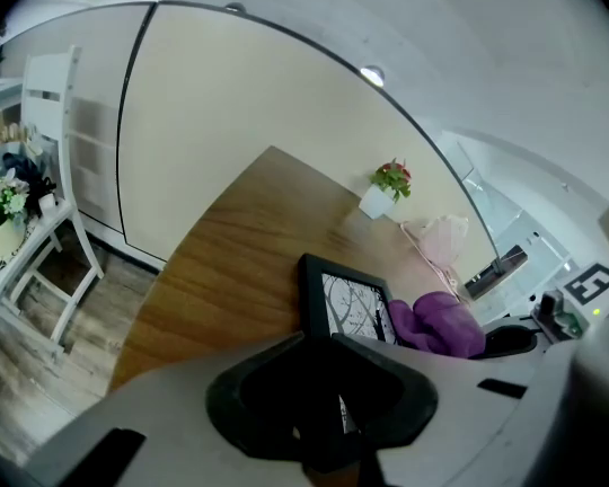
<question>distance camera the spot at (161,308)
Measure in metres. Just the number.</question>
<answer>0.077</answer>
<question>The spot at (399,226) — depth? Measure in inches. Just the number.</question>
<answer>21.5</answer>
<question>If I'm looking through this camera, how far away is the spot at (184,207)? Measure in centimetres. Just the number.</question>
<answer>49.5</answer>
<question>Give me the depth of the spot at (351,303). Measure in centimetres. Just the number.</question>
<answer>14.5</answer>
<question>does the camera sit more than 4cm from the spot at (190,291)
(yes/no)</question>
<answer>Yes</answer>
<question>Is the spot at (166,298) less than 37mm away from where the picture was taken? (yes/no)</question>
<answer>No</answer>
